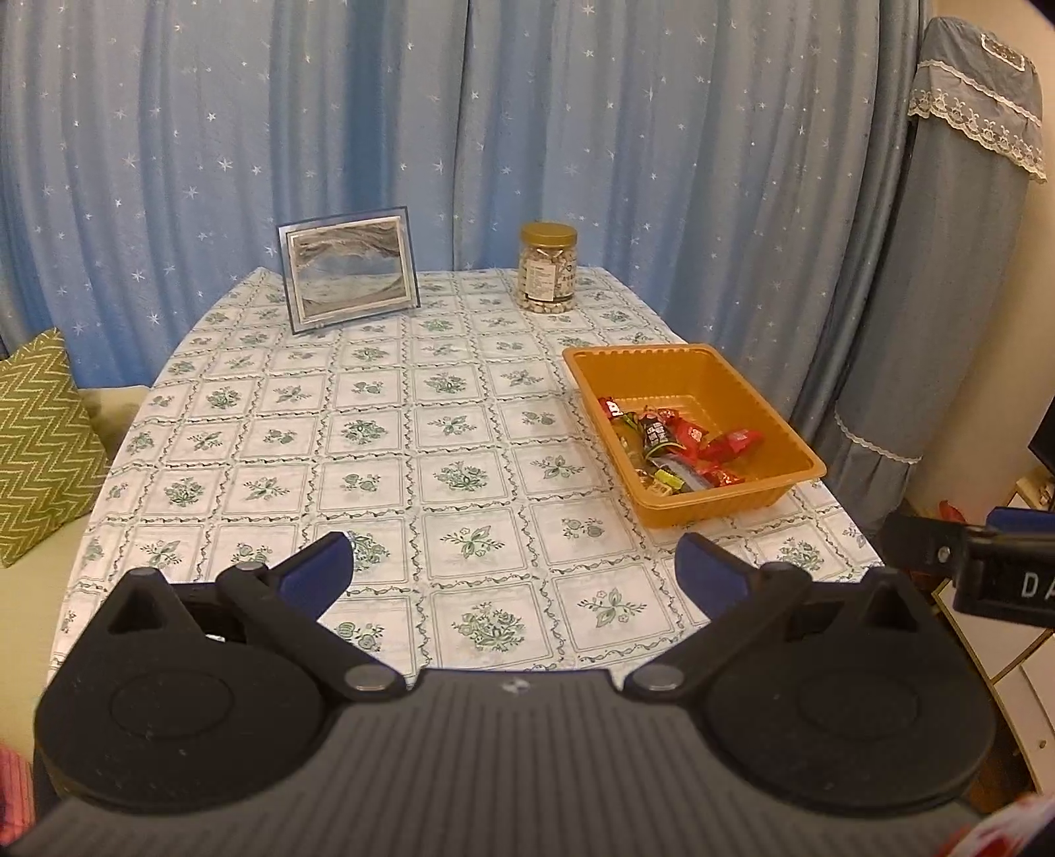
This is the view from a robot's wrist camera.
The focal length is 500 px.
The gold-lidded nut jar less wide than 60 millimeters? Answer yes or no.
=> no
Please tell me the depth of the orange tray as seen from the camera.
=> Around 636 millimeters.
